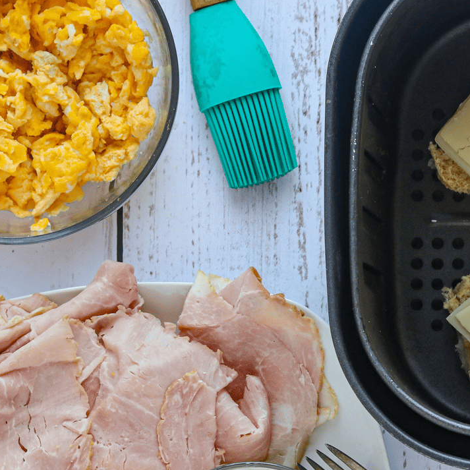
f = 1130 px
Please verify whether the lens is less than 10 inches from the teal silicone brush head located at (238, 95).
no

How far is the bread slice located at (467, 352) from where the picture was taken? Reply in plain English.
It's about 19.3 inches away.

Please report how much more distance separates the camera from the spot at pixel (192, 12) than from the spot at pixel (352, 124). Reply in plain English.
The gap is 3.2 inches.

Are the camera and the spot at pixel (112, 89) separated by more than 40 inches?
no

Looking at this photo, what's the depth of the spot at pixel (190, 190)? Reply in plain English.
I'd say 20.3 inches.

